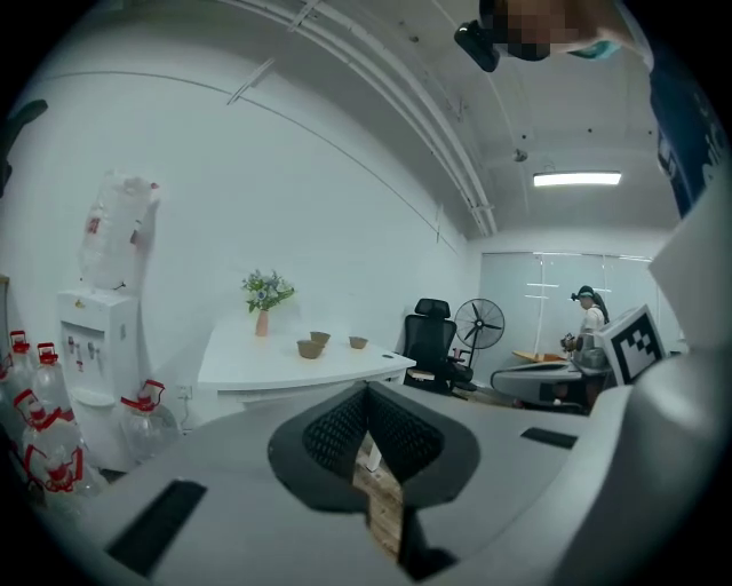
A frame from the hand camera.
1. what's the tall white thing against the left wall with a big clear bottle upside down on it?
a water dispenser
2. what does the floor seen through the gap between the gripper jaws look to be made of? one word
wood
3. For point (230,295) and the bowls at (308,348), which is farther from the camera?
point (230,295)
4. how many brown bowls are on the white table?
three
